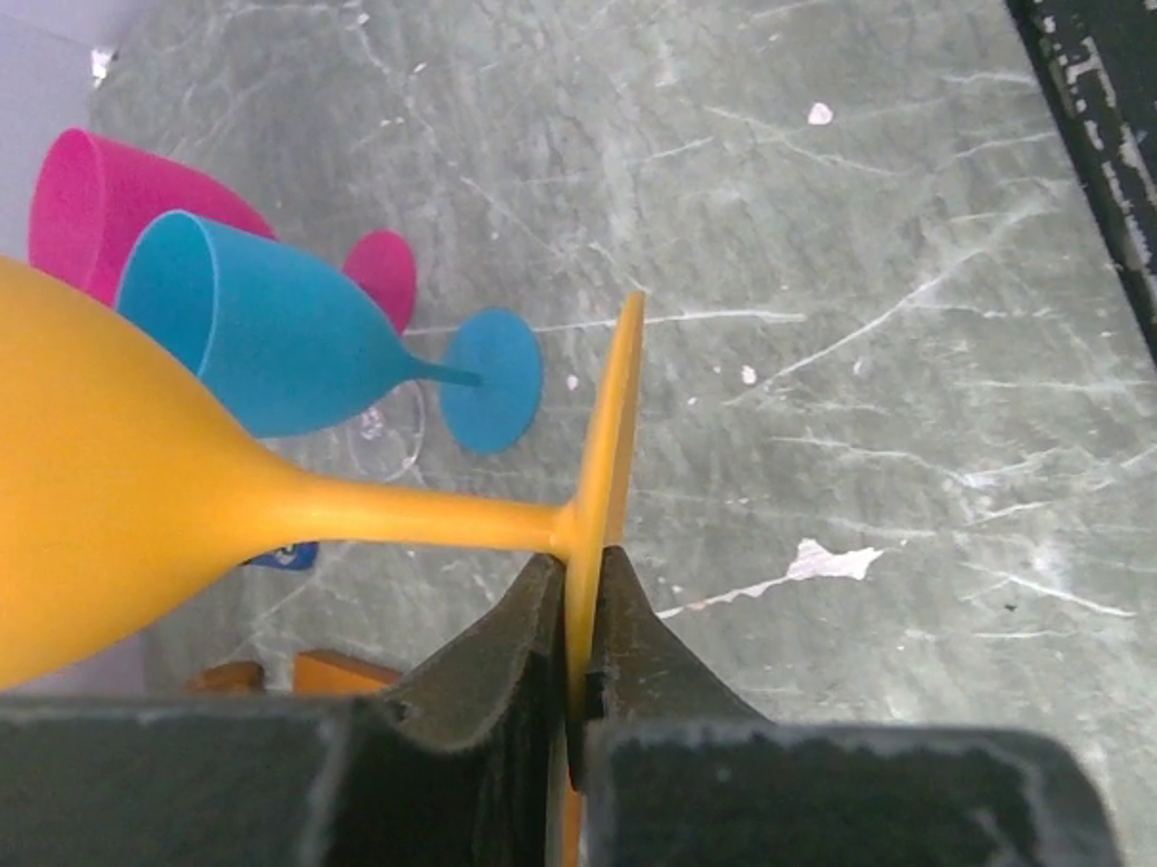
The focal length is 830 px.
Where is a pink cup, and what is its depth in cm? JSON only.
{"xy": [110, 186], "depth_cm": 33.7}
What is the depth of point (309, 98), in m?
0.54
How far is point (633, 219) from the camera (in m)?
0.38
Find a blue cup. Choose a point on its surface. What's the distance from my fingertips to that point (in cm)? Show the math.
Where the fingertips would meet: pixel (590, 562), depth ~ 14.9 cm
Blue cup: pixel (269, 324), depth ~ 29.0 cm
Ahead = object depth - fingertip depth = 29.0 - 14.9 = 14.1 cm
Right of the fingertips ~ -11.9 cm
Down from the fingertips ~ -6.7 cm
Distance = sqrt(ahead**2 + right**2 + down**2) = sqrt(14.1**2 + (-11.9)**2 + (-6.7)**2) = 19.6 cm
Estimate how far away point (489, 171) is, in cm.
43.6
